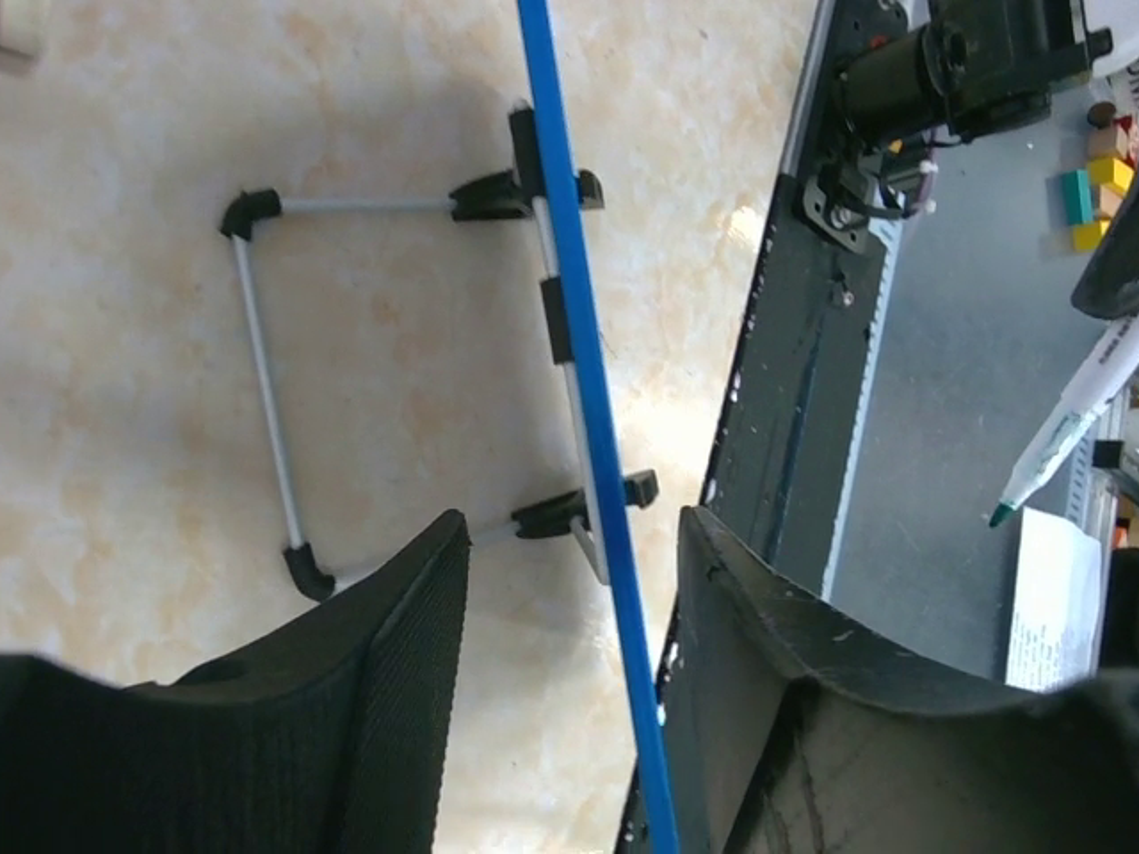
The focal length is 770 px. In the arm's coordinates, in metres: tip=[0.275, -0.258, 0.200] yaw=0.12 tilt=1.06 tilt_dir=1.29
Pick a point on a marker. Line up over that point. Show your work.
Marker: at (1129, 338)
Going straight down, the gripper lands at: (305, 500)
Offset right in the picture ≈ 0.119 m
Offset up in the picture ≈ 0.041 m
Picture right, in the arm's axes = (cos(yaw), sin(yaw)) = (cos(0.12), sin(0.12)) = (0.993, 0.120)
Picture up, in the arm's axes = (-sin(yaw), cos(yaw)) = (-0.120, 0.993)
Move = offset right * picture right + offset up * picture up = 0.119 * (0.993, 0.120) + 0.041 * (-0.120, 0.993) = (0.113, 0.055) m
New position = tip + move = (0.275, -0.258) + (0.113, 0.055) = (0.388, -0.203) m
Length of the move = sqrt(0.113^2 + 0.055^2) = 0.126 m
Lined up already (within 0.02 m)? 0.126 >= 0.02, so no
